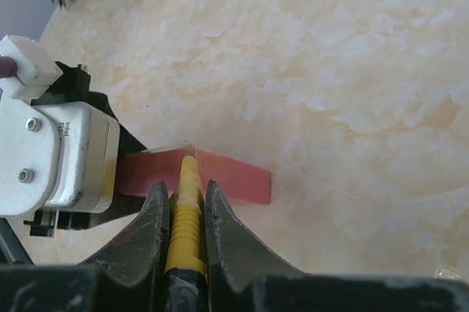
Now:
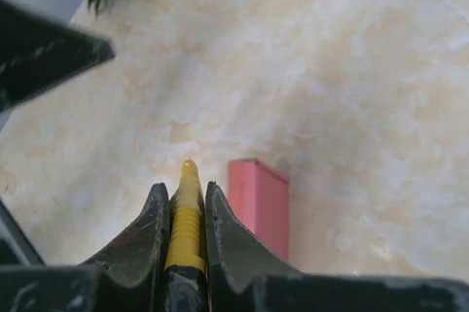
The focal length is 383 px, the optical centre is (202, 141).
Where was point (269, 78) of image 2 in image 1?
[188, 0]
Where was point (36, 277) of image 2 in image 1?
on the gripper
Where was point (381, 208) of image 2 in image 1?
[282, 68]
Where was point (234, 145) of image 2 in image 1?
[160, 66]
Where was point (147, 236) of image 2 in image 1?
on the gripper
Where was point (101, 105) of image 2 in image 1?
hidden
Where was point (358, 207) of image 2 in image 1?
[262, 75]
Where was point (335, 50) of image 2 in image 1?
out of view
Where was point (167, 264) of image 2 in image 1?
on the gripper
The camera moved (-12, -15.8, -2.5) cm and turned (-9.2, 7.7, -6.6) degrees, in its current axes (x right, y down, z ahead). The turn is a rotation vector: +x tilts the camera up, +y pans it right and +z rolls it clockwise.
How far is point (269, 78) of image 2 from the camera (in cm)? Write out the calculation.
Same point in image 1: (188, 0)
Lens distortion: small
With the camera's turn undone = (188, 0) rotated by (9.2, -7.7, 6.6) degrees = (154, -81)
Disparity in y = -81 - 78 = -159 px
Pixels from centre = -81 - 141 = -222 px
Depth = (focal length · move down - pixels from centre · move ahead) / disparity = (383 · (-15.8) - (-222) · (-2.5)) / (-159) = (-6051.4 - 555) / (-159) = -6606.4 / (-159) = 41.5 cm
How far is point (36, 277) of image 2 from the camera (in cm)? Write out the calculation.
Same point in image 1: it moves with the camera, so can't triangulate
Depth by eye ≈ 3.5 cm
